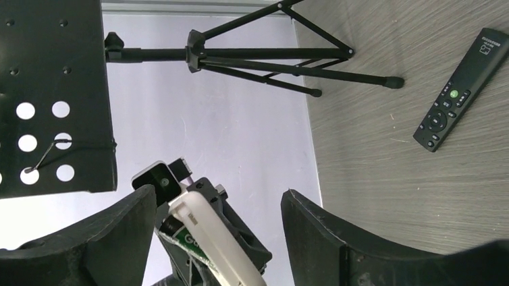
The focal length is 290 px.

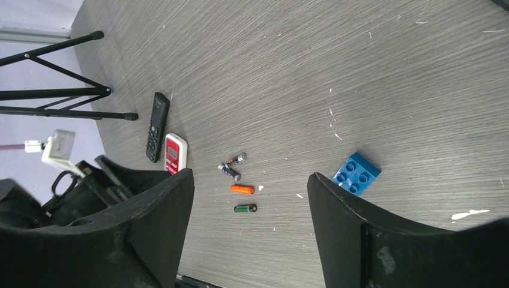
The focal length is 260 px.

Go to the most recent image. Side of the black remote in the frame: left.
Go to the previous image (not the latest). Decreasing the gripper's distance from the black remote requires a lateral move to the right.
